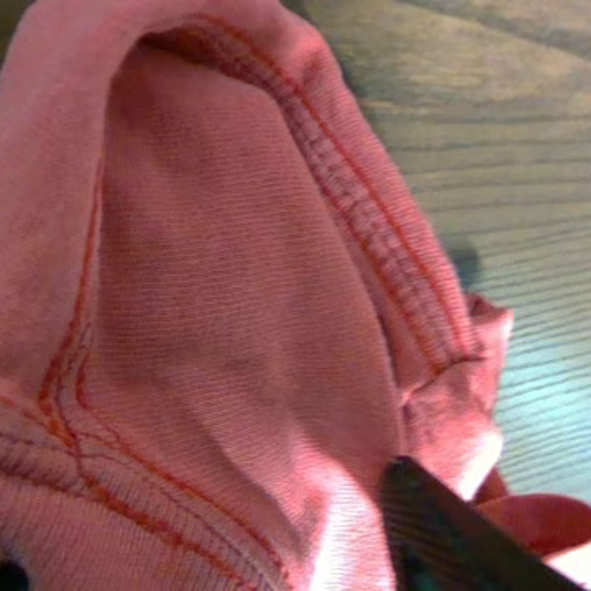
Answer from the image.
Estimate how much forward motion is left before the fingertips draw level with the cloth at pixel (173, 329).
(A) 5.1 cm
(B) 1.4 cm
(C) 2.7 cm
(B) 1.4 cm
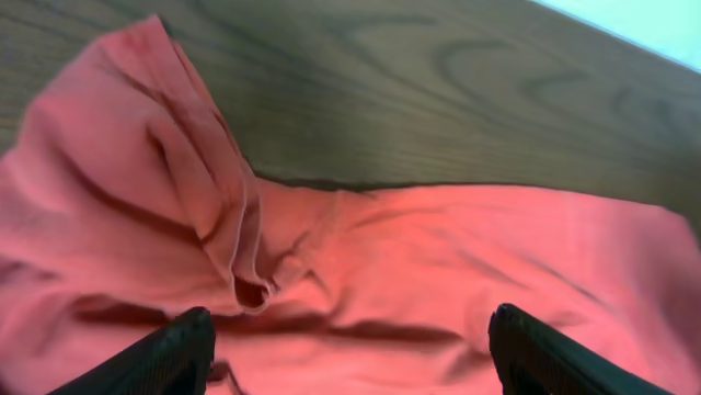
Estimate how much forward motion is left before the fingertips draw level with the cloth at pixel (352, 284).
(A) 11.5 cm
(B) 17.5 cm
(A) 11.5 cm
